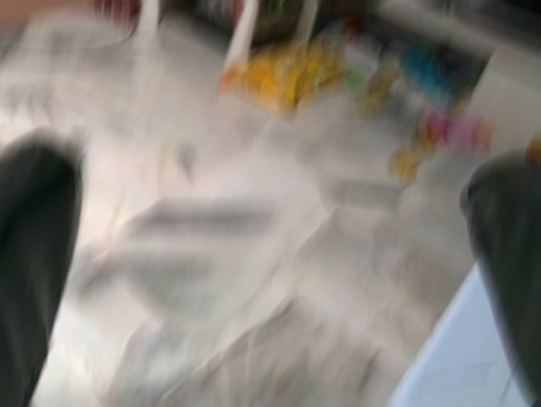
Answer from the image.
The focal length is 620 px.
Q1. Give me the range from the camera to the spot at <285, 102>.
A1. 5.9 ft

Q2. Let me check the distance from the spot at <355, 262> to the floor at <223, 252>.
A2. 1.0 ft

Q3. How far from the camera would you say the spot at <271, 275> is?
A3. 4.1 ft

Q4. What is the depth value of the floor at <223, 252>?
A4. 4.2 ft

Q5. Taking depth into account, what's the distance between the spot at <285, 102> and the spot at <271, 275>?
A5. 2.3 ft

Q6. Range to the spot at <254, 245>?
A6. 4.3 ft

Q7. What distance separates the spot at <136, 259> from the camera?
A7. 3.9 ft

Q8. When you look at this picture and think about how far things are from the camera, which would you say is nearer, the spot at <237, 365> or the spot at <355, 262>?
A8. The spot at <237, 365>

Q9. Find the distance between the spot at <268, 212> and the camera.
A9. 4.7 ft

